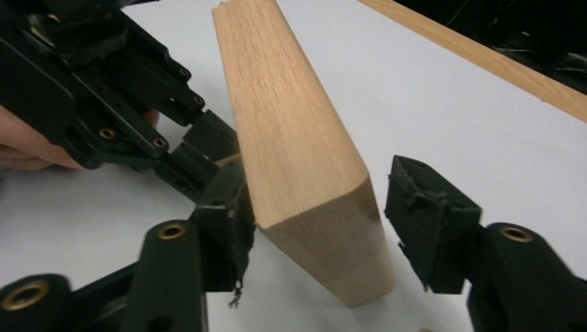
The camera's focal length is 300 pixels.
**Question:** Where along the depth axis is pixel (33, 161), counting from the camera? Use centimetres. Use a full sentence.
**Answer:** Pixel (33, 161) is at a depth of 18.2 centimetres.

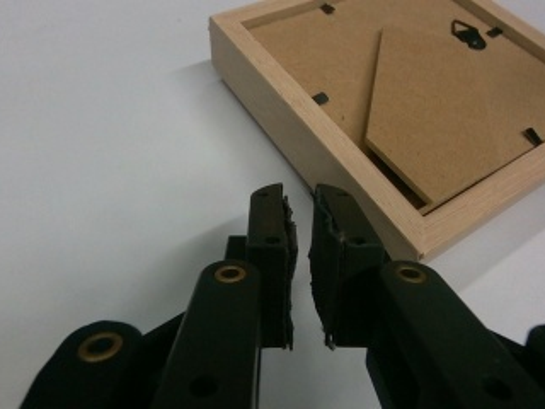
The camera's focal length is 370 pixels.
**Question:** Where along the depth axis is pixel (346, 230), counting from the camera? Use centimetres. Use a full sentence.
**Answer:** Pixel (346, 230) is at a depth of 7.7 centimetres.

